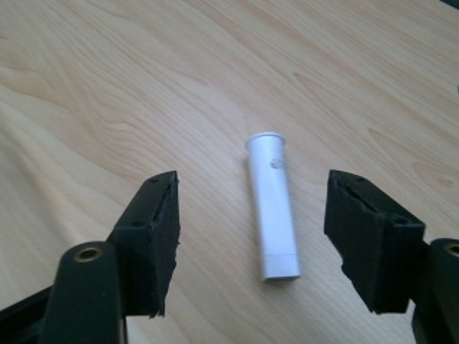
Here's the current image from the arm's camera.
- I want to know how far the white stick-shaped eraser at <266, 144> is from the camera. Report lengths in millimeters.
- About 195 millimeters.
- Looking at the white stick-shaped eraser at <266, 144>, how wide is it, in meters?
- About 0.019 meters.
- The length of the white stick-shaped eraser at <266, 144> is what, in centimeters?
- About 8.8 centimeters.
